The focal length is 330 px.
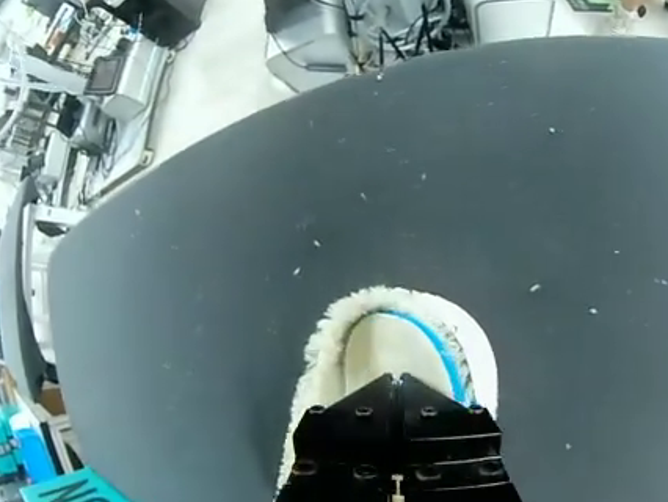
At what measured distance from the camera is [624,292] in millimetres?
109

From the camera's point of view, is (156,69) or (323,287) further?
(156,69)

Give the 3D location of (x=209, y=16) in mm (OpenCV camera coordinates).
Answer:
(-825, -1385, 1527)

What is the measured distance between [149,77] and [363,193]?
190.4cm

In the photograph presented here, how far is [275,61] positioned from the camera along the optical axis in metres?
0.802

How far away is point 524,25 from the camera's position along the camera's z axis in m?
0.622

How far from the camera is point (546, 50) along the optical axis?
0.437 ft

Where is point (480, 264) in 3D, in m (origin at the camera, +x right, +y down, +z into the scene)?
(0.067, 0.006, 0.141)

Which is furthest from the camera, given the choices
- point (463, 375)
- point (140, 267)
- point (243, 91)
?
point (243, 91)

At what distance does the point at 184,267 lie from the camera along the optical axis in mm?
225

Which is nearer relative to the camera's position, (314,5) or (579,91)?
(579,91)

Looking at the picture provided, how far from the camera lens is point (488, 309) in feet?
0.451

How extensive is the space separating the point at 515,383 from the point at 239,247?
0.566ft

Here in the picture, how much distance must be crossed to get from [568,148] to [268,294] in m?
0.179

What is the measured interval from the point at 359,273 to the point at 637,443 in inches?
6.99

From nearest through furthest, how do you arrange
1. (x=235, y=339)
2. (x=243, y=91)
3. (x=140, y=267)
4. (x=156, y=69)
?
(x=235, y=339)
(x=140, y=267)
(x=243, y=91)
(x=156, y=69)

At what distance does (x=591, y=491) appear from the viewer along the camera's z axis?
3.88 inches

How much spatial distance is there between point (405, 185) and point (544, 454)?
0.155m

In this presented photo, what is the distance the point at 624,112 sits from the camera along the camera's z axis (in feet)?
0.368

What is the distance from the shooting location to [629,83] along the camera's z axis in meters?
0.110

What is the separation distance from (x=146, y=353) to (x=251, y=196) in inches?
6.62

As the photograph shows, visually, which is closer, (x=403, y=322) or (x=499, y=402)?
(x=403, y=322)

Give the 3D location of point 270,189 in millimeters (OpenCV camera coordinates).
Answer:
(-39, -37, 196)
